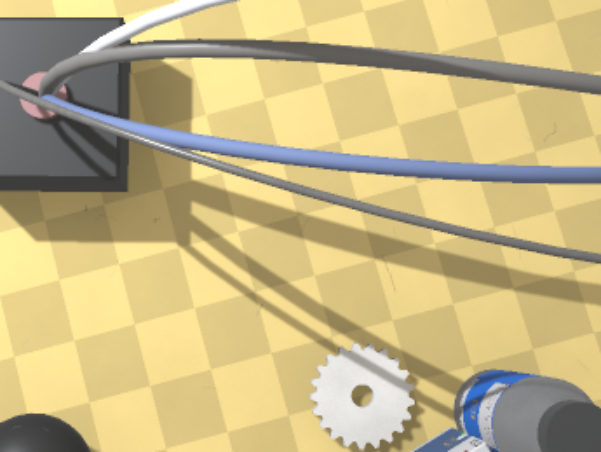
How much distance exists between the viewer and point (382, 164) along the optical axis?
42.6cm

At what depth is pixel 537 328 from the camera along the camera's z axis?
0.617 metres

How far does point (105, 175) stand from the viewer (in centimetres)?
55.5

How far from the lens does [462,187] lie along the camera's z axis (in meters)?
0.621

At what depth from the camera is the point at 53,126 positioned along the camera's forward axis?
555 millimetres

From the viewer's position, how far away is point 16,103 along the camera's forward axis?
21.85 inches
